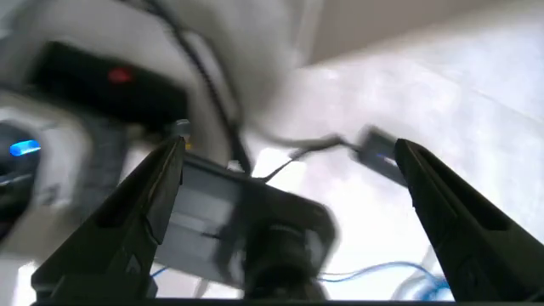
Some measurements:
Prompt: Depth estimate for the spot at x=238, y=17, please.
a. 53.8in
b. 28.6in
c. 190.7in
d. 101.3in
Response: b. 28.6in

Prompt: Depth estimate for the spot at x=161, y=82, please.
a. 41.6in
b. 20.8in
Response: b. 20.8in

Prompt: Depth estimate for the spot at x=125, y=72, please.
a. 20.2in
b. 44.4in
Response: a. 20.2in

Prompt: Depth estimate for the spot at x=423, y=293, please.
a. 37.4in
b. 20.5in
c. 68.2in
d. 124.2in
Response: a. 37.4in

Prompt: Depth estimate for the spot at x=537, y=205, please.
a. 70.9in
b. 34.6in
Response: b. 34.6in

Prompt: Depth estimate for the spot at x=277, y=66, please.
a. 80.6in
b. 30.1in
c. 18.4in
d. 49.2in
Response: b. 30.1in

